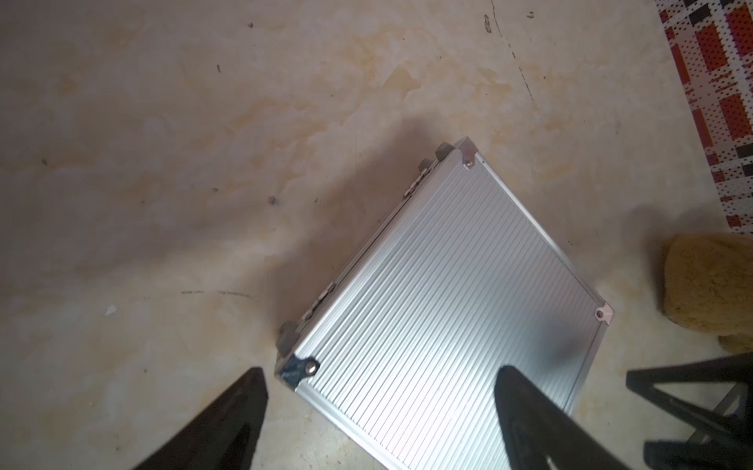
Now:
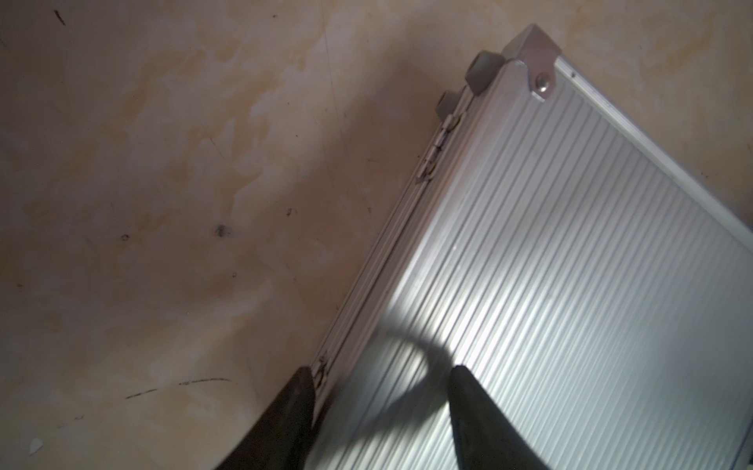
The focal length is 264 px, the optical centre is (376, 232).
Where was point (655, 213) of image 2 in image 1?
[515, 233]
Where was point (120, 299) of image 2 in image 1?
[200, 226]
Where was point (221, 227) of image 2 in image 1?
[274, 199]
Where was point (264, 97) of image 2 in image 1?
[317, 134]
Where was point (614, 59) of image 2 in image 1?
[517, 163]
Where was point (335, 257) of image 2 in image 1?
[338, 234]
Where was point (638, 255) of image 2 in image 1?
[505, 252]
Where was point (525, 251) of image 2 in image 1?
[446, 232]
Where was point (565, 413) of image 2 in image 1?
[461, 330]
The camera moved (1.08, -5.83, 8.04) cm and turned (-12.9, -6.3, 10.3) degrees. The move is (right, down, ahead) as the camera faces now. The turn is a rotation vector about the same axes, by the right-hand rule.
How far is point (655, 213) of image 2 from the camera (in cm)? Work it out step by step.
Match in image 1: (515, 233)
Lens distortion: small
Corrected for the turn = (515, 233) rotated by (12.9, 6.3, -10.3) degrees = (553, 140)
Parallax in x = 553 - 655 = -102 px
Pixels from centre = 553 - 376 = 177 px
Depth = (focal length * move right - pixels from centre * move ahead) / parallax = (264 * 1.08 - 177 * 8.04) / (-102) = (285.12 - 1423.08) / (-102) = -1137.96 / (-102) = 11.2 cm
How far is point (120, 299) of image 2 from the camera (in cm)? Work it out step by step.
Match in image 1: (200, 226)
Lens distortion: small
Corrected for the turn = (200, 226) rotated by (12.9, 6.3, -10.3) degrees = (233, 196)
Parallax in x = 233 - 120 = 113 px
Pixels from centre = 233 - 376 = -143 px
Depth = (focal length * move right - pixels from centre * move ahead) / parallax = (264 * 1.08 - (-143) * 8.04) / 113 = (285.12 - (-1149.72)) / 113 = 1434.84 / 113 = 12.7 cm
